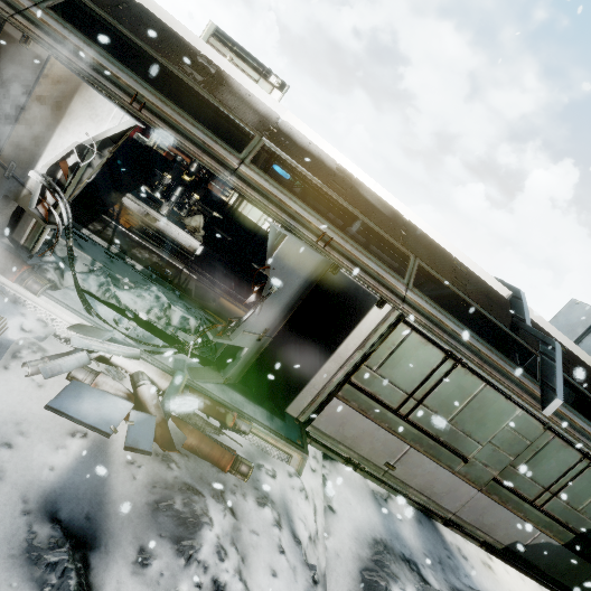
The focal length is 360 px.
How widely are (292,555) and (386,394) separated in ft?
9.93

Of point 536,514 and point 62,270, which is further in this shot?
point 536,514

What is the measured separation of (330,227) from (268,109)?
3273 millimetres

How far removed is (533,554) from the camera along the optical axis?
26.3ft

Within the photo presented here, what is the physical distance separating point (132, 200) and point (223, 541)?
1036 cm

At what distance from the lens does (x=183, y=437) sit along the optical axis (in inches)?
192

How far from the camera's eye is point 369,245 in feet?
49.7

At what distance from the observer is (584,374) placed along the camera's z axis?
972 centimetres

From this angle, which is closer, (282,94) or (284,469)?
(284,469)

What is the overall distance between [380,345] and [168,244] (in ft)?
25.3

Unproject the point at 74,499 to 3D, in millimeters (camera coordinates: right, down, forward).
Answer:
(-2146, 1968, 3470)

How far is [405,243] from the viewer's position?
7915 mm

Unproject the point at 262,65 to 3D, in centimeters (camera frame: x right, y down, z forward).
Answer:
(-93, -643, 960)

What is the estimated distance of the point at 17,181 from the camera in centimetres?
461

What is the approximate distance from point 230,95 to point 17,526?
281 inches

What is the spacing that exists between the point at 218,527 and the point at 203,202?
451 inches

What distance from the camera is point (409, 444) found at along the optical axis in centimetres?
689

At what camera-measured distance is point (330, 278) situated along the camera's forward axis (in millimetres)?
5868

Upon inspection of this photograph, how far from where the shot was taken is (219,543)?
3580 mm

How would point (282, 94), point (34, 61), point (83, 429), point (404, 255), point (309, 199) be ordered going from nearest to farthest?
point (83, 429) → point (34, 61) → point (282, 94) → point (404, 255) → point (309, 199)

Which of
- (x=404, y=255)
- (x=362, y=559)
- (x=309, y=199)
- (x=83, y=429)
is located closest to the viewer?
(x=83, y=429)

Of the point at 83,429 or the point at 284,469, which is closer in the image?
the point at 83,429

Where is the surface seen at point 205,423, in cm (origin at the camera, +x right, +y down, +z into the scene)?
(-128, 180, 510)
